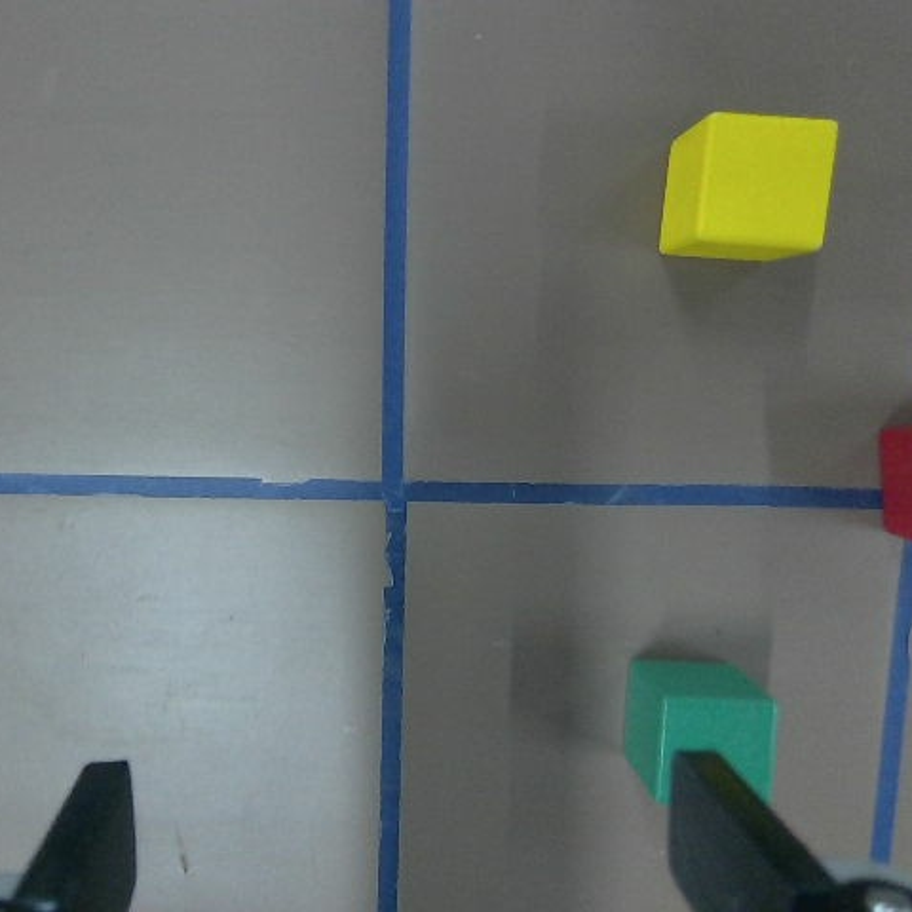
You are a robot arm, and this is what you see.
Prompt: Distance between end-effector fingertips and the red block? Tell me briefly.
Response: Distance is 33.7 centimeters.

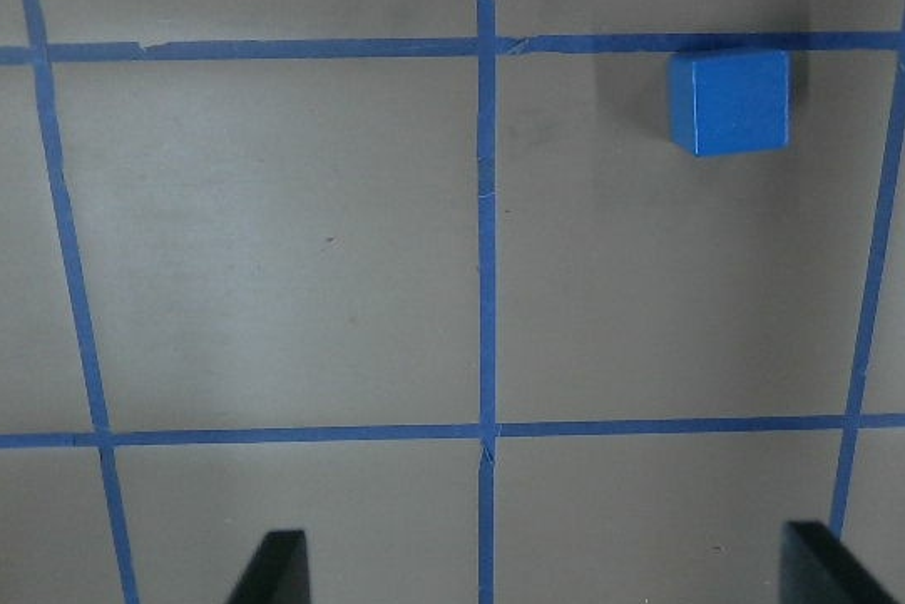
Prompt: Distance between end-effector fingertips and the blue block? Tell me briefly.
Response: Distance is 29.4 centimeters.

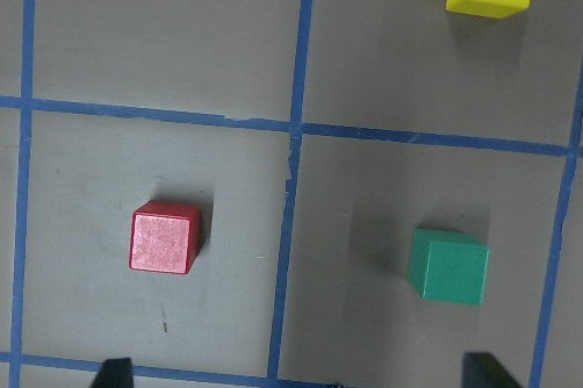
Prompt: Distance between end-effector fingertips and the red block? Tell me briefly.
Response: Distance is 28.4 centimeters.

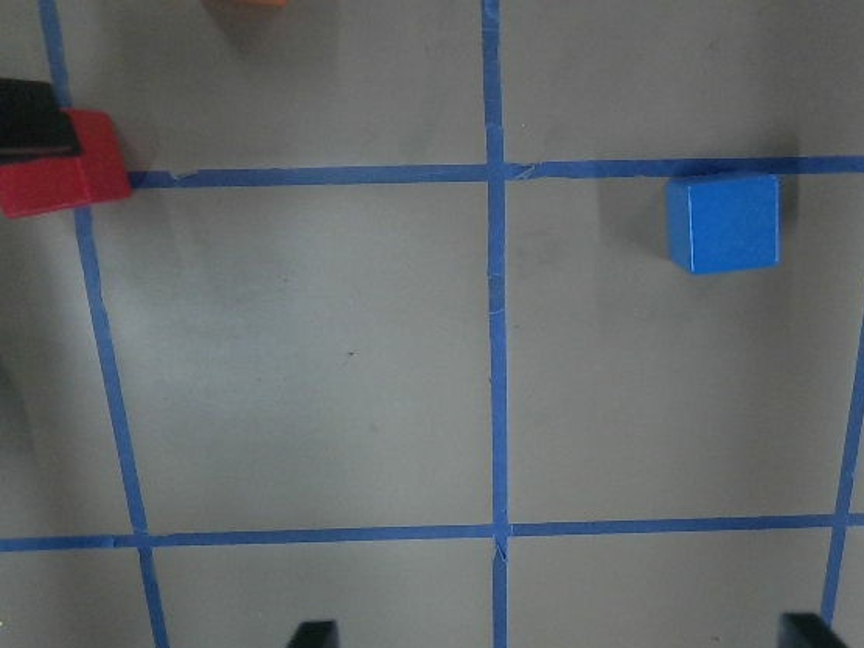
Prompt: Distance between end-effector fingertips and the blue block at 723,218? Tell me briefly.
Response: Distance is 28.9 centimeters.

